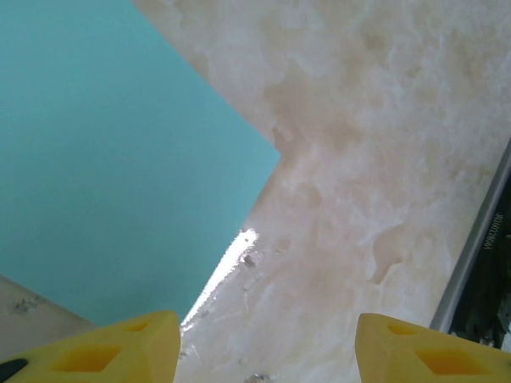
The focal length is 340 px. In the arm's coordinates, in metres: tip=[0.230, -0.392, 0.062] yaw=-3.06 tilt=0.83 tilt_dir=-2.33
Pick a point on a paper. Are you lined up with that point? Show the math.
Paper: pixel (134, 174)
Where the gripper would land if lowered straight down: (192, 298)
Error right in the picture ≈ -0.023 m
Error up in the picture ≈ 0.047 m
Picture right, in the arm's axes = (cos(yaw), sin(yaw)) = (cos(-3.06), sin(-3.06)) = (-0.997, -0.082)
Picture up, in the arm's axes = (-sin(yaw), cos(yaw)) = (0.082, -0.997)
Move = error right · picture right + error up · picture up = -0.023 · (-0.997, -0.082) + 0.047 · (0.082, -0.997) = (0.027, -0.045) m
Target = tip + move = (0.230, -0.392) + (0.027, -0.045) = (0.257, -0.437) m
Length of the move = √(0.027² + (-0.045)²) = 0.052 m
Lined up (within 0.02 m)? 0.052 ≥ 0.02, so no
